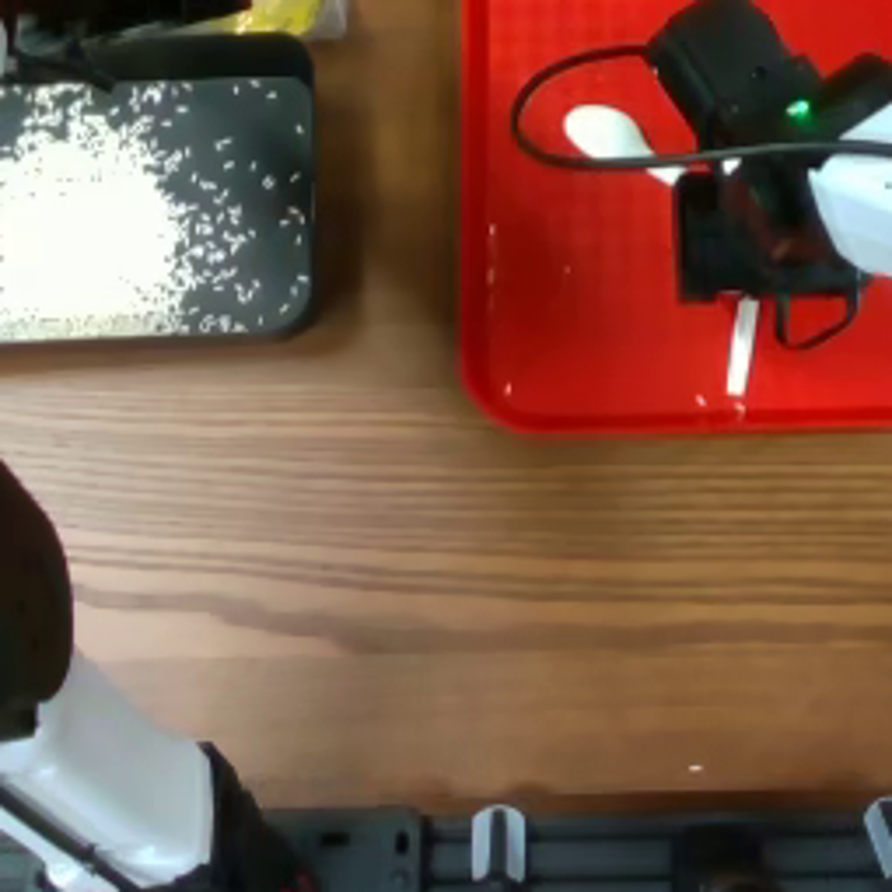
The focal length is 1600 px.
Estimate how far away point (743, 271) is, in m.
0.829
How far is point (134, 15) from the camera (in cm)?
74.0
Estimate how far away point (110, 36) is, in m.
0.743
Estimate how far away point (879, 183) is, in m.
0.608
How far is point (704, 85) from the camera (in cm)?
74.0
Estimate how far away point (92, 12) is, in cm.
71.5
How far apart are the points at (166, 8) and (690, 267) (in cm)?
28.6
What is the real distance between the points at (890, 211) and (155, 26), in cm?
36.0
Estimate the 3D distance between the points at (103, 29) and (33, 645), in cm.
35.2
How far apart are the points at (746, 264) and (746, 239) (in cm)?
3.2
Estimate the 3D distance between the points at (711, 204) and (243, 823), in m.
0.373
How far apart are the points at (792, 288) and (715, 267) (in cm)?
4.1
